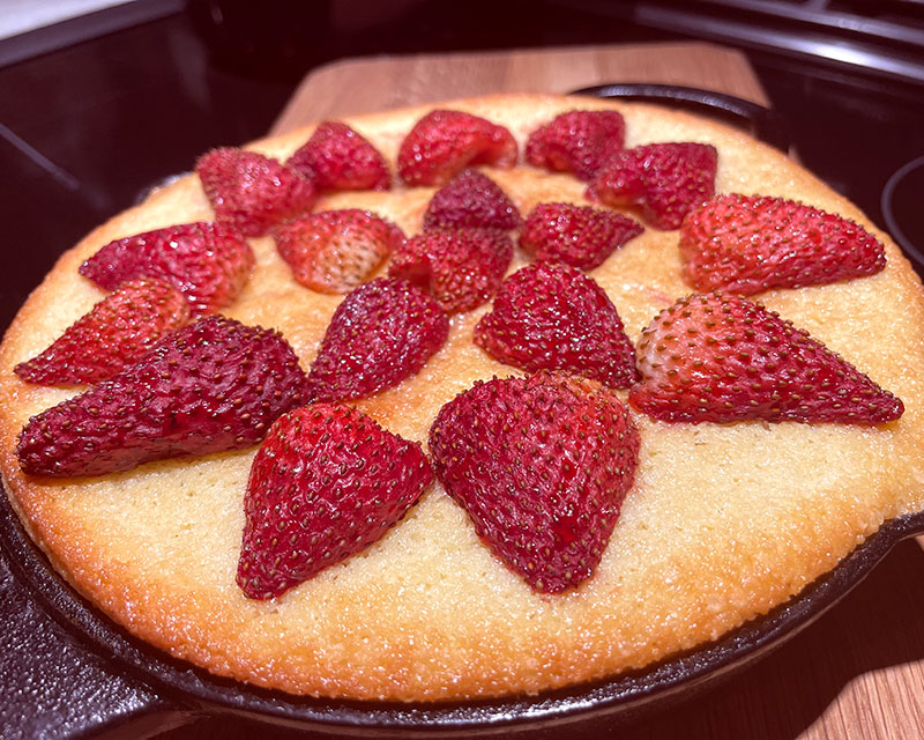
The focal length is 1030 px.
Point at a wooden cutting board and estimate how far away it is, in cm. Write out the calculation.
Pixel: (511, 78)
Edges: (296, 91), (746, 60)
Apparent span = sqrt((746 - 296)**2 + (91 - 60)**2) = 451 px
Physical span ~ 18.6 cm
Depth = focal length * physical span / apparent span = 1030 * 18.6 / 451 = 42.5 cm
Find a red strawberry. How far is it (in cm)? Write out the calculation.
Pixel: (171, 404)
Edges: (19, 457), (296, 357)
Apparent span = sqrt((296 - 19)**2 + (457 - 357)**2) = 294 px
Physical span ~ 6.2 cm
Depth = focal length * physical span / apparent span = 1030 * 6.2 / 294 = 21.7 cm
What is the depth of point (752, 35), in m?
0.45
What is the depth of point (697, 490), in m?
0.21
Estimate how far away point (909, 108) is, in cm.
39.5
